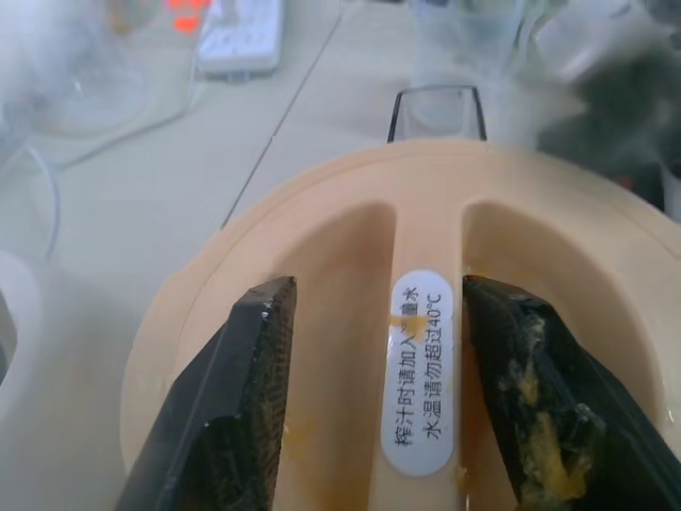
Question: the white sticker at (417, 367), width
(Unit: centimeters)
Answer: Approx. 1.3 centimeters

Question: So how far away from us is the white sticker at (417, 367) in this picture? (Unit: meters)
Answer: Approx. 0.084 meters

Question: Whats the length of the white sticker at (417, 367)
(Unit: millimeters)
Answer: Approx. 44 millimeters

